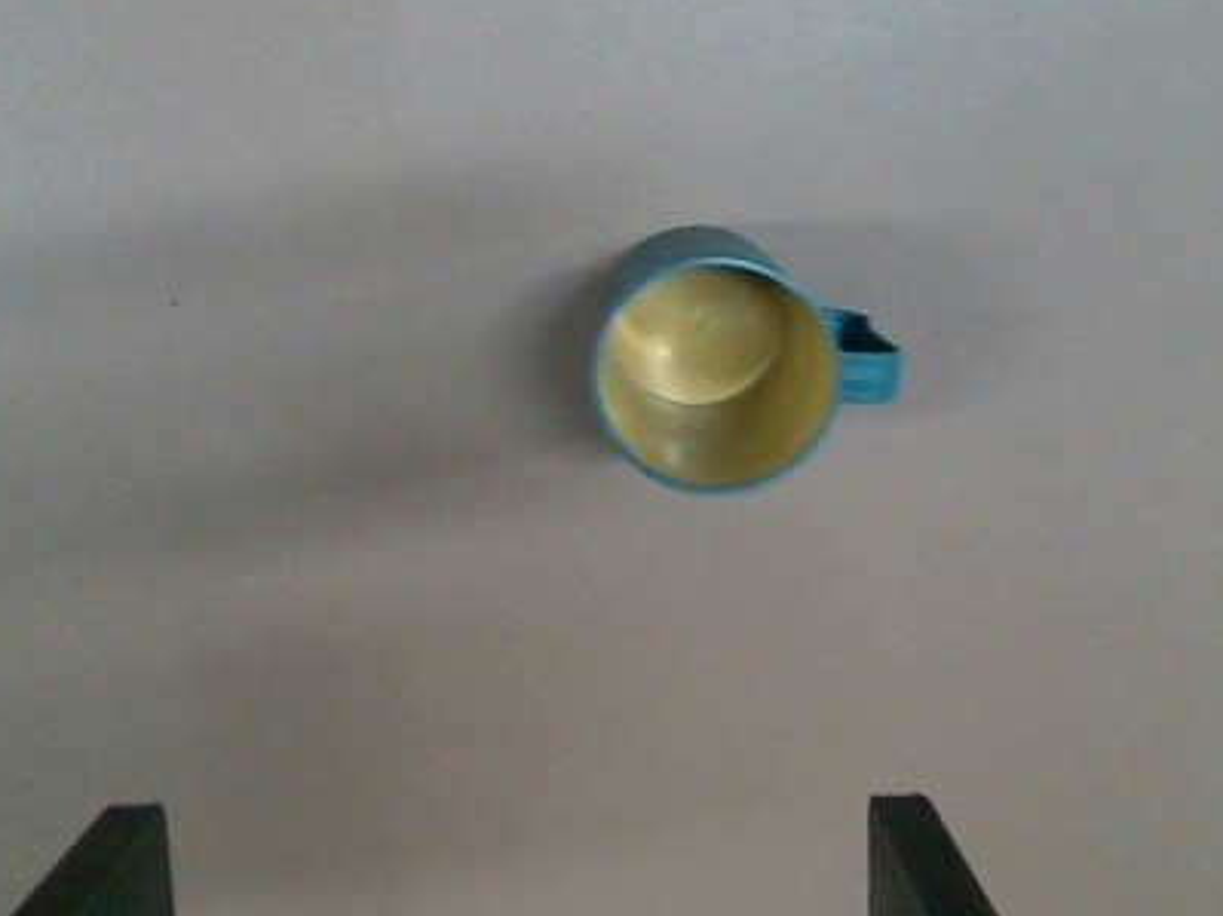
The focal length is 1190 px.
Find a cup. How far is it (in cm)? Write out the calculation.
Position in the image: (724, 372)
Edges: (659, 479), (790, 279)
Size in the image = √((790 − 659)² + (479 − 279)²) = 239 px
Physical size ≈ 9.7 cm
Depth = focal length × physical size ÷ size in the image = 1190 × 9.7 ÷ 239 = 48.3 cm
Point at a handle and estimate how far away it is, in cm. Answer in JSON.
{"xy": [865, 356], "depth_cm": 40.8}
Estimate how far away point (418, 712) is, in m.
0.54
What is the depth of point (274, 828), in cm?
55.6
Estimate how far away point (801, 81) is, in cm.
46.0
